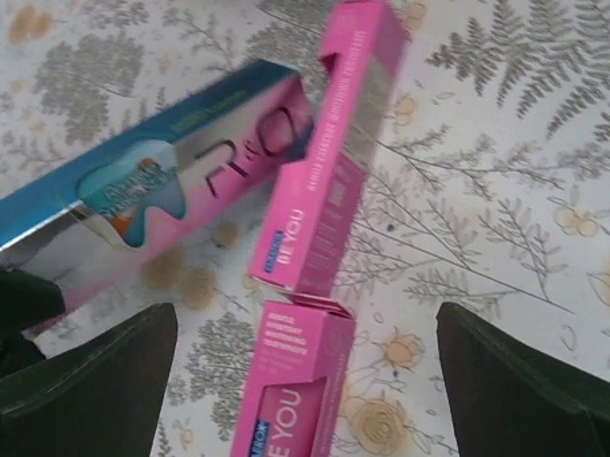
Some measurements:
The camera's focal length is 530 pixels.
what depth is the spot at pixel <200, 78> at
I'd estimate 15.4 inches.

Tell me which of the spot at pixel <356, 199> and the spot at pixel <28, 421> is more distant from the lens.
The spot at pixel <356, 199>, I'd say.

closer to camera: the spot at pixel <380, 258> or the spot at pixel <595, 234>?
The spot at pixel <595, 234>, by the look of it.

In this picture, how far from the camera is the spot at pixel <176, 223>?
Depth: 10.5 inches.

